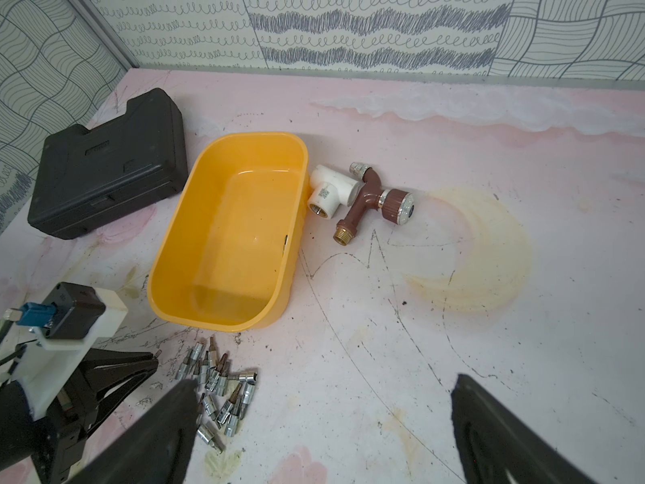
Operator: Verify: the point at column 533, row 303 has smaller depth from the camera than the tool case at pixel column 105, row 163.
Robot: yes
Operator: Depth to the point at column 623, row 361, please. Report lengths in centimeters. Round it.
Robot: roughly 25 cm
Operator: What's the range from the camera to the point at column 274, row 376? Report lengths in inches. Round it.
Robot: roughly 12 in
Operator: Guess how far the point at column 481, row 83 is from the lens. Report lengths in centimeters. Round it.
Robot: roughly 42 cm
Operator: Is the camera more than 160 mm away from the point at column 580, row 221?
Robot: yes
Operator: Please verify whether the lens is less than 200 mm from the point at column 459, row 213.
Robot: no
